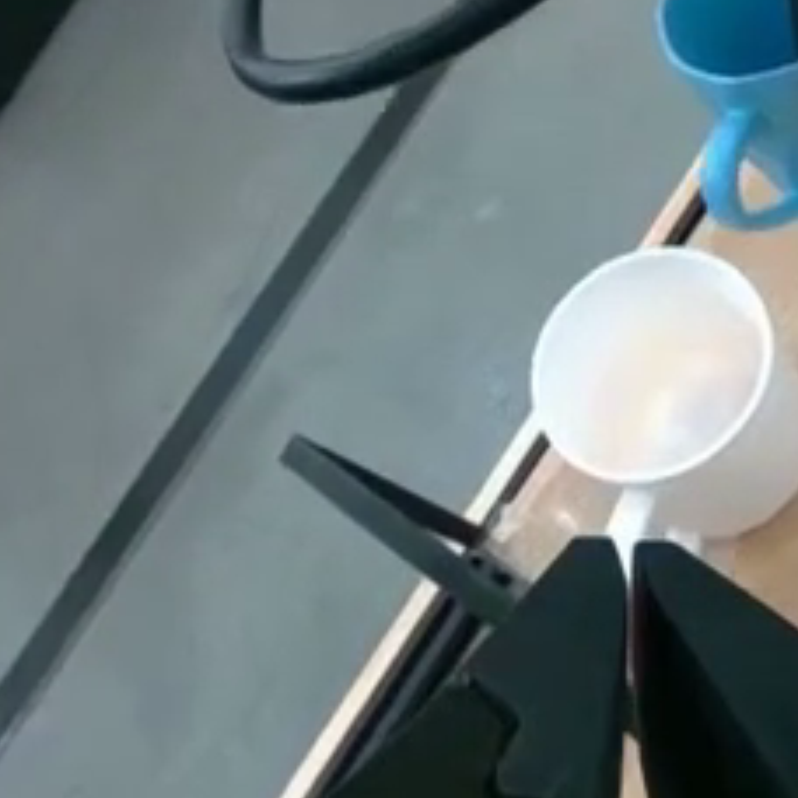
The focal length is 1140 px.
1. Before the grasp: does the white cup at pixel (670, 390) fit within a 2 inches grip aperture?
nope
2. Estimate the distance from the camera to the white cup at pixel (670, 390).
15.0 inches
